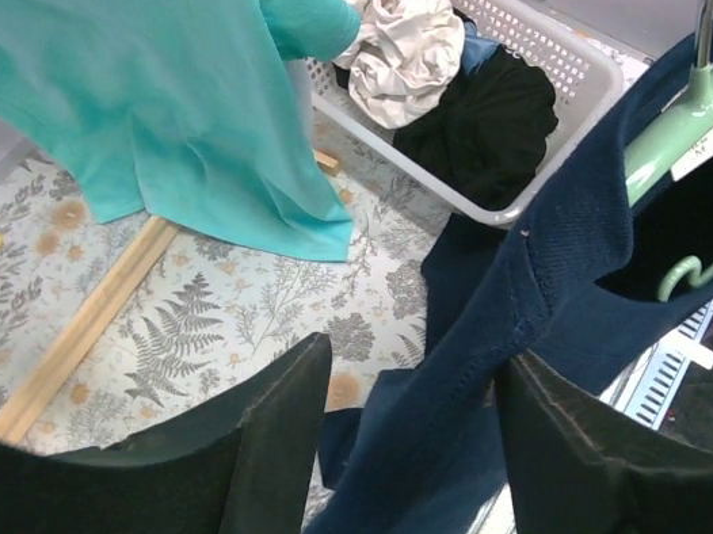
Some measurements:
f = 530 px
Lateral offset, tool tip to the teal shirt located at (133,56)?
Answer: left 22.5 cm
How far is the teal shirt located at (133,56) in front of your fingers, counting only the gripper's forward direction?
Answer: 32.3 cm
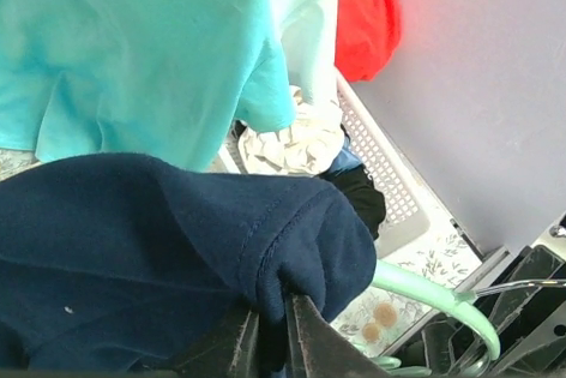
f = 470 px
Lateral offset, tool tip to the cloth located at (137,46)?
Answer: left 12.0 cm
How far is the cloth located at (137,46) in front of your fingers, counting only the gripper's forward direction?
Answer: 30.4 cm
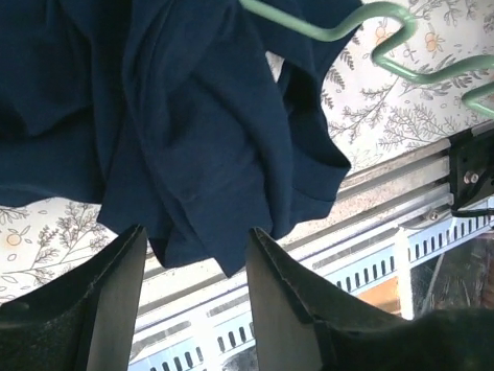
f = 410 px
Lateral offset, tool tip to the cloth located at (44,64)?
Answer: left 7.4 cm
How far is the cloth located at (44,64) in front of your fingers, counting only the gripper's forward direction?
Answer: 9.4 cm
